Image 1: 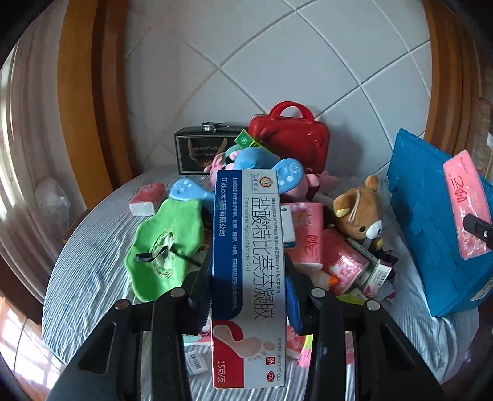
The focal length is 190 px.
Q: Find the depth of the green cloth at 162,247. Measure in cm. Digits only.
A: 30.7
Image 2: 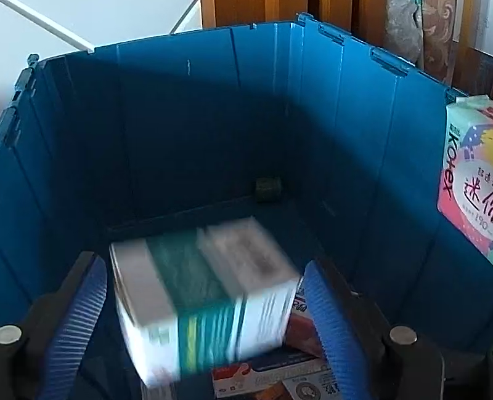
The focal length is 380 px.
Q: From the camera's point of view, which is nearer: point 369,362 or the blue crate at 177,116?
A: point 369,362
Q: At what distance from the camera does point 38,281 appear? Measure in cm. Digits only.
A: 23.9
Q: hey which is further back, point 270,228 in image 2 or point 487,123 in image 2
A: point 270,228 in image 2
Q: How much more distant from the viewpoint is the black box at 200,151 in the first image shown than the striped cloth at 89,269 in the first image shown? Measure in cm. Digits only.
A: 33.7
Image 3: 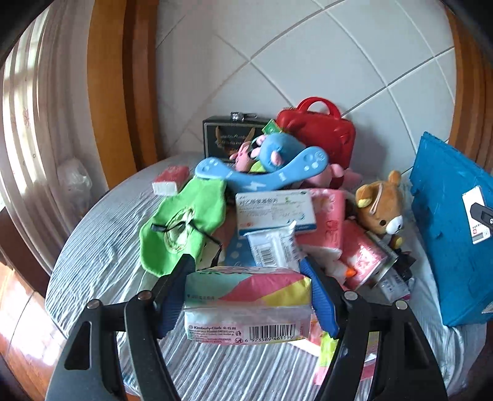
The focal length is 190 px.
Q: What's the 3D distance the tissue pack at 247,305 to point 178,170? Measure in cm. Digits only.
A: 57.2
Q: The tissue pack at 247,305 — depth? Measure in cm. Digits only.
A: 8.6
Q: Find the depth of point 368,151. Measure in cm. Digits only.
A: 69.2
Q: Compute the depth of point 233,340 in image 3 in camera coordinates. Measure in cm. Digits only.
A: 7.9
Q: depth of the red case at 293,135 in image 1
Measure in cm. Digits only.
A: 58.5
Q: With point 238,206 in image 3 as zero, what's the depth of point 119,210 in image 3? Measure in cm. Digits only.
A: 20.2
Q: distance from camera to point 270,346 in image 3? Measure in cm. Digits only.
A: 23.2
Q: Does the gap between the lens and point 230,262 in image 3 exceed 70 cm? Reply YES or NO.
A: NO.
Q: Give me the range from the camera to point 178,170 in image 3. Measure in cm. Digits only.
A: 58.4
